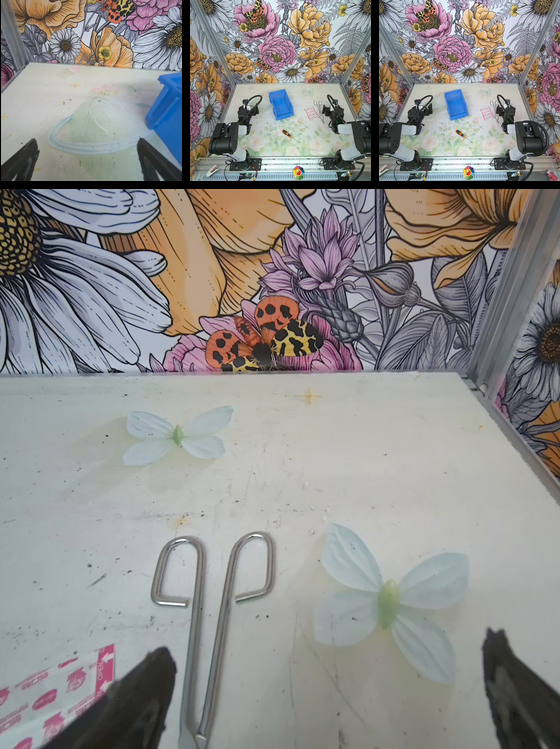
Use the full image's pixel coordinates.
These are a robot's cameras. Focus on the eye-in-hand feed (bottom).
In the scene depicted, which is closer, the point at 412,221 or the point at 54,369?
the point at 412,221

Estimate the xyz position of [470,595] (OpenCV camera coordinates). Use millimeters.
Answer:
(127, 79, 189)

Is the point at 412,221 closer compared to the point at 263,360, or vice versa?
the point at 412,221

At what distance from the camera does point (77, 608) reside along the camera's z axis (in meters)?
0.21

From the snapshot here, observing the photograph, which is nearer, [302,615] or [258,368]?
[302,615]

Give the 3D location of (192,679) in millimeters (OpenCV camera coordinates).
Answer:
(-46, 107, 175)

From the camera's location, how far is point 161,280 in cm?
38.8

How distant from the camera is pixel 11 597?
0.22 metres

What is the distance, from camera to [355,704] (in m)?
0.16

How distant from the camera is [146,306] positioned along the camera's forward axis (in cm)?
40.6

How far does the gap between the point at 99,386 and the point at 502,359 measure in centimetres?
50.2

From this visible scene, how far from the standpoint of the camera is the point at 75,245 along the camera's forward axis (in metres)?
0.37

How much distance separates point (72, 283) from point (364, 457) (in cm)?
36.7

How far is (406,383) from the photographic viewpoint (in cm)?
37.7

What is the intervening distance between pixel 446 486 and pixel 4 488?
1.205 feet

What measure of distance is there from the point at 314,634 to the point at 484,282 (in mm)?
437

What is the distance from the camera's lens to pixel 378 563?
212 mm

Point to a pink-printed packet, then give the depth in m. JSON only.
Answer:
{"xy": [11, 702], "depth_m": 0.179}
